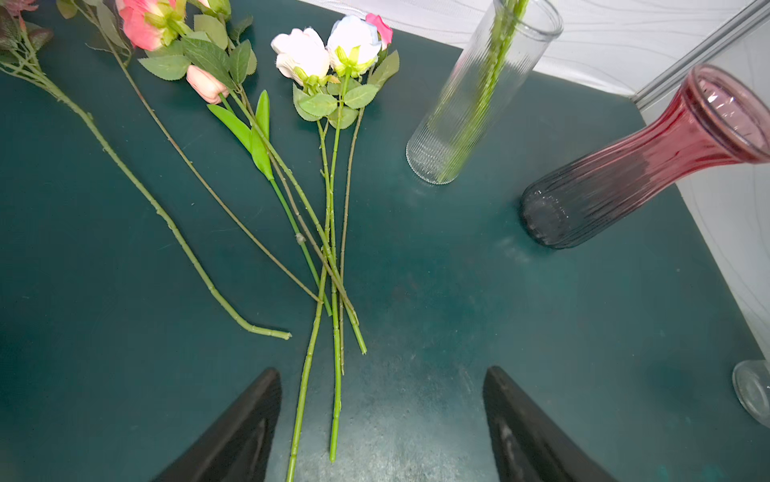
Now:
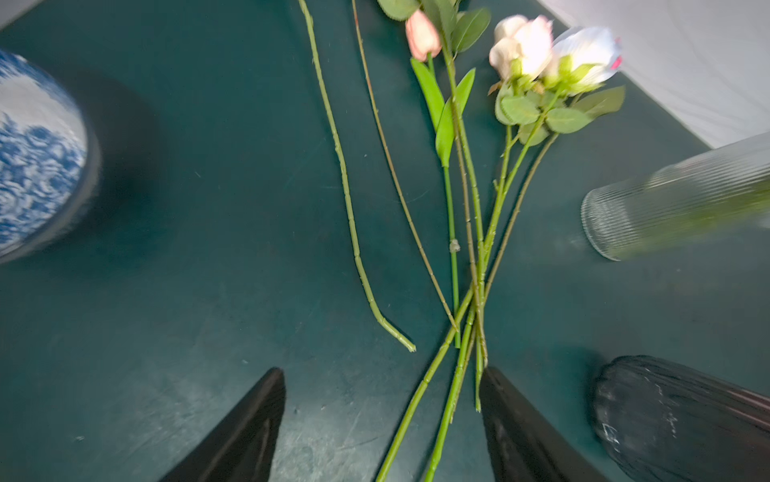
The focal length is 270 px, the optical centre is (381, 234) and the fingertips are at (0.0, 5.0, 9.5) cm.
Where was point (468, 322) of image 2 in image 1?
[333, 291]
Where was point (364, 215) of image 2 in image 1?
[208, 253]
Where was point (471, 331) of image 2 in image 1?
[337, 297]
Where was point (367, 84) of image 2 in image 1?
[172, 144]
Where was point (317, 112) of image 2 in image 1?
[131, 189]
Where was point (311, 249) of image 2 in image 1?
[166, 304]
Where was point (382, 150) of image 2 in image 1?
[208, 192]
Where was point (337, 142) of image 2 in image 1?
[157, 206]
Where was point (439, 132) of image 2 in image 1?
[254, 154]
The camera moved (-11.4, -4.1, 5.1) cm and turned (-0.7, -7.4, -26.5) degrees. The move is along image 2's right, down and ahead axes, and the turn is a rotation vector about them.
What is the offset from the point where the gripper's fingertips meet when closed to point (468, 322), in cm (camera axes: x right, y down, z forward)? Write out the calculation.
Match in image 1: (333, 291)
Lens distortion: small
Without the rotation = (333, 291) rotated by (0.7, 7.4, 26.5) degrees = (348, 268)
Shift in x = 348 - 468 = -120 px
Pixels from centre = 348 - 381 = -33 px
Depth = (focal length * move right - pixels from centre * move ahead) / shift = (270 * (-11.4) - (-33) * 5.1) / (-120) = (-3078 - (-168.3)) / (-120) = -2909.7 / (-120) = 24.2 cm
Right of the camera ≈ 7.9 cm
Down from the camera ≈ 7.4 cm
From the fingertips = (right, down, depth) - fingertips = (7.9, 7.4, 24.2) - (0.0, 5.0, 9.5) = (7.9, 2.4, 14.7) cm
Between the fingers? no
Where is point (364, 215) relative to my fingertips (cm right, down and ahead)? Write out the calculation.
Match in image 1: (208, 253)
Lens distortion: small
Without the rotation = (208, 253) rotated by (0.7, 7.4, 26.5) degrees = (262, 182)
Shift in x = 262 - 364 = -102 px
Pixels from centre = 262 - 381 = -119 px
Depth = (focal length * move right - pixels from centre * move ahead) / shift = (270 * (-11.4) - (-119) * 5.1) / (-102) = (-3078 - (-606.9)) / (-102) = -2471.1 / (-102) = 24.2 cm
Right of the camera ≈ -1.5 cm
Down from the camera ≈ -1.5 cm
From the fingertips = (right, down, depth) - fingertips = (-1.5, -1.5, 24.2) - (0.0, 5.0, 9.5) = (-1.5, -6.5, 14.7) cm
Between the fingers? no
